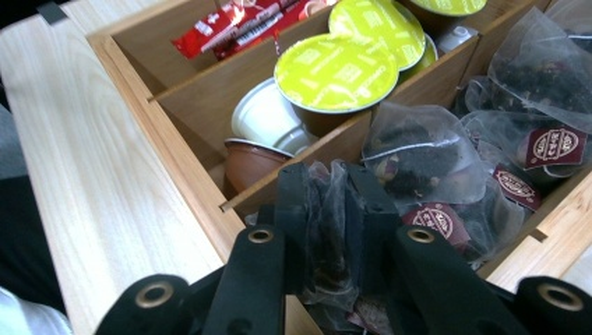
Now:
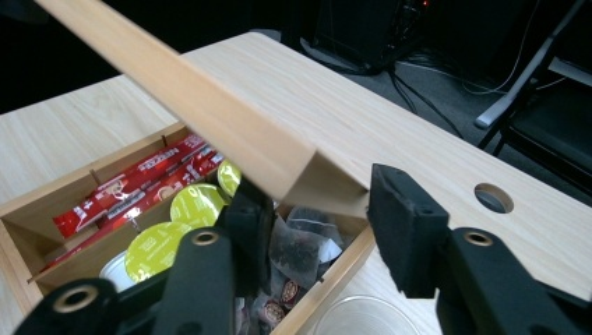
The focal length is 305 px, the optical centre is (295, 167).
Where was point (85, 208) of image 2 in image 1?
[210, 22]
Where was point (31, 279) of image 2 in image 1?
[152, 99]
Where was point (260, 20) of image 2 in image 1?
out of view
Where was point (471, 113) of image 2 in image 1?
out of view
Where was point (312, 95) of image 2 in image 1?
out of view
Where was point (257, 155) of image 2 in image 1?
out of view
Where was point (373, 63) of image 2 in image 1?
out of view
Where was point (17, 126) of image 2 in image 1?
out of view
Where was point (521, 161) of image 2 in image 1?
out of view
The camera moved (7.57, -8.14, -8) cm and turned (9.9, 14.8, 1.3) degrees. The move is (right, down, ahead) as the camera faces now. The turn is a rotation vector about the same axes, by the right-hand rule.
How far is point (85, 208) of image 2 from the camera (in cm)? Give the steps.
In image 1: (210, 22)
Lens distortion: small
Corrected for the turn = (210, 22) rotated by (-9.9, -14.8, -1.3) degrees = (123, 73)
Disparity in y = 73 - 208 = -135 px
Pixels from centre = 73 - 167 = -94 px
Depth = (focal length * move down - pixels from centre * move ahead) / disparity = (305 * (-8.14) - (-94) * (-8)) / (-135) = (-2482.7 - 752) / (-135) = -3234.7 / (-135) = 24.0 cm
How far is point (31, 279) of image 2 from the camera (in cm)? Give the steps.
In image 1: (152, 99)
Lens distortion: small
Corrected for the turn = (152, 99) rotated by (-9.9, -14.8, -1.3) degrees = (44, 151)
Disparity in y = 151 - 279 = -128 px
Pixels from centre = 151 - 167 = -16 px
Depth = (focal length * move down - pixels from centre * move ahead) / disparity = (305 * (-8.14) - (-16) * (-8)) / (-128) = (-2482.7 - 128) / (-128) = -2610.7 / (-128) = 20.4 cm
